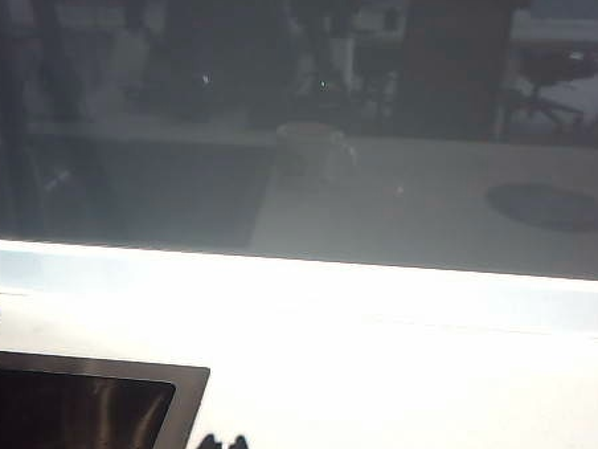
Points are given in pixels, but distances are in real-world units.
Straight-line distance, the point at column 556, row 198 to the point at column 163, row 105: 389 mm.
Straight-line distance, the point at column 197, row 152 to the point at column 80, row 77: 128 mm.
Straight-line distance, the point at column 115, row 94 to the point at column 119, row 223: 133 mm.
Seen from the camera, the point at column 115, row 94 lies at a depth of 565 mm.
